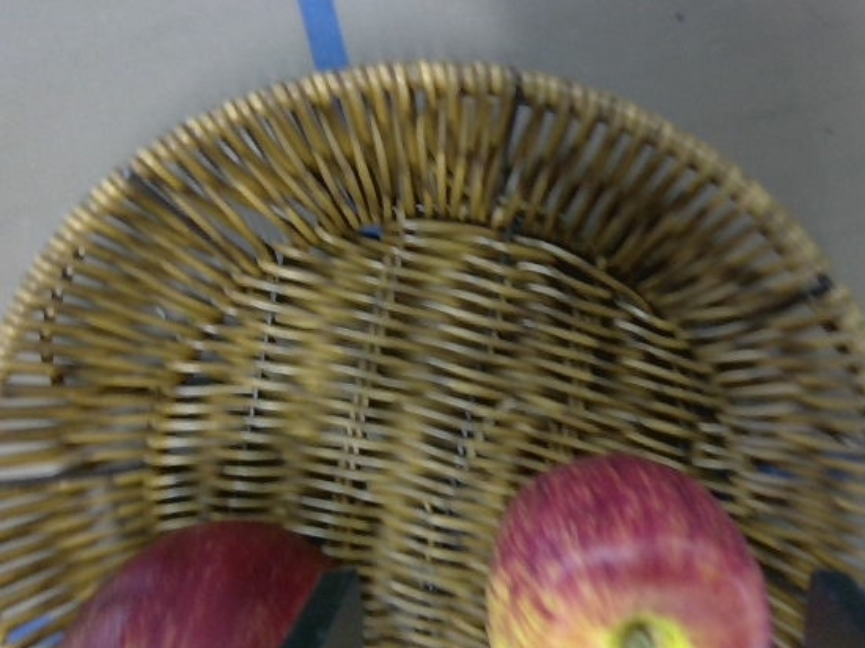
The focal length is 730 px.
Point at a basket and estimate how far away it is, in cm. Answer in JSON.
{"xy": [471, 117], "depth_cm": 18.0}
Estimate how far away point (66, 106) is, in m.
0.205
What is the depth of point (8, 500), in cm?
19.2
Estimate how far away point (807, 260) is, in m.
0.179
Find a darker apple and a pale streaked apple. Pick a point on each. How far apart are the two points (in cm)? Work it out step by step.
Darker apple: pixel (175, 634), depth ≈ 15.5 cm
Pale streaked apple: pixel (628, 612), depth ≈ 16.2 cm
Difference across the image ≈ 9.8 cm
Depth difference = 16.2 − 15.5 = 0.7 cm
Straight-line distance = √(difference across the image² + depth difference²) = √(9.8² + 0.7²) = 9.8 cm
